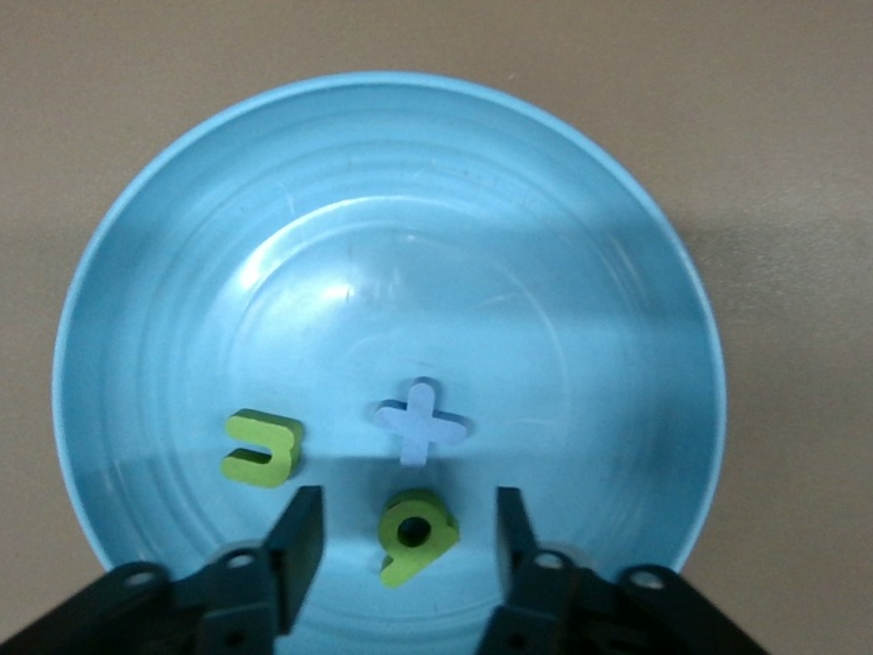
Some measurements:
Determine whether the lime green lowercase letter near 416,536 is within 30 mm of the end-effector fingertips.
yep
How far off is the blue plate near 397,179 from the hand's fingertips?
Distance is 109 mm.
